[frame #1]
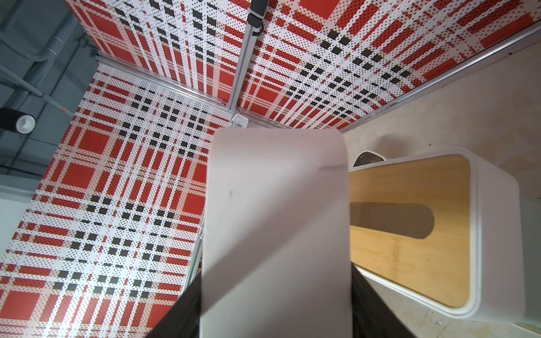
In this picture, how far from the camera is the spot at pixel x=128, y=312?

about 61.2 centimetres

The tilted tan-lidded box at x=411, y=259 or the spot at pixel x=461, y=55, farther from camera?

the spot at pixel x=461, y=55

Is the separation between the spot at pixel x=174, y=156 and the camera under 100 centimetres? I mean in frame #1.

yes

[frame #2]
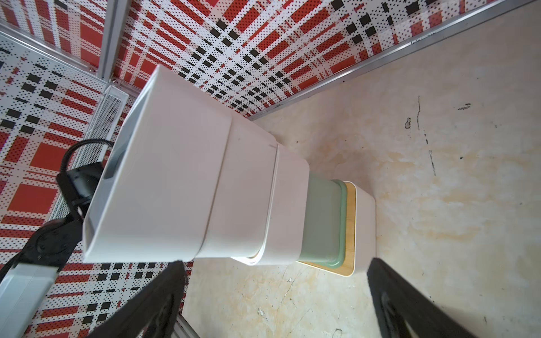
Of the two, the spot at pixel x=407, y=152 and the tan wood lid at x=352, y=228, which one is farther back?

the spot at pixel x=407, y=152

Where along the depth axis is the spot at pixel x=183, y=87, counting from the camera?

about 13.2 centimetres

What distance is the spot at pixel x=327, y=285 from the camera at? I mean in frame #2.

about 37.3 centimetres

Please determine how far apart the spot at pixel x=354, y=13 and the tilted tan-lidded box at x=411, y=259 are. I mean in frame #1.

about 44.4 centimetres

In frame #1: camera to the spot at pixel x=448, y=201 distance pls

about 15.8 centimetres

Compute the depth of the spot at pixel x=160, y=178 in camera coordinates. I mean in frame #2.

about 11.7 centimetres

